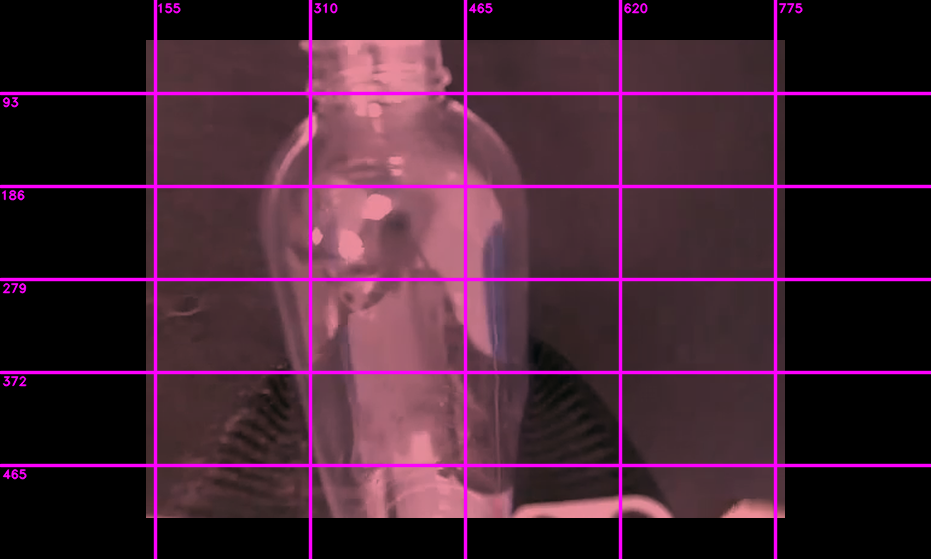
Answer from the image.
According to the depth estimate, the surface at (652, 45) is 10.3 centimeters from the camera.
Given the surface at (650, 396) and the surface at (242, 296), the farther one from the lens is the surface at (650, 396).
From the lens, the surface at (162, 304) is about 11.0 centimeters away.
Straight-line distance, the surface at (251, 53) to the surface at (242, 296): 4.7 centimeters.
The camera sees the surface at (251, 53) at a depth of 9.3 centimeters.
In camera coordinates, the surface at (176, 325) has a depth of 11.2 centimeters.
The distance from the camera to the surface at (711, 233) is 12.1 centimeters.
